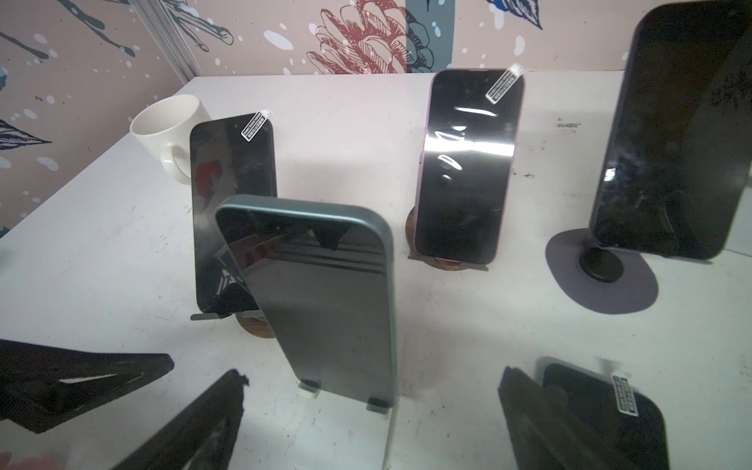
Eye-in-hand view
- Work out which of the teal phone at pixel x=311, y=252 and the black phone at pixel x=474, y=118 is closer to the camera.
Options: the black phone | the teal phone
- the teal phone
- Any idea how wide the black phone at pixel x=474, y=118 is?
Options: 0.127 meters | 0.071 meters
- 0.071 meters
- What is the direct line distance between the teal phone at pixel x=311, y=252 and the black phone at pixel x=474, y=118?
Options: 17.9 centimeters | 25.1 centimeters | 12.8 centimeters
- 17.9 centimeters
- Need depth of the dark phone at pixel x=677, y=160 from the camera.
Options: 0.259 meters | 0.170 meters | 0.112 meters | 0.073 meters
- 0.170 meters
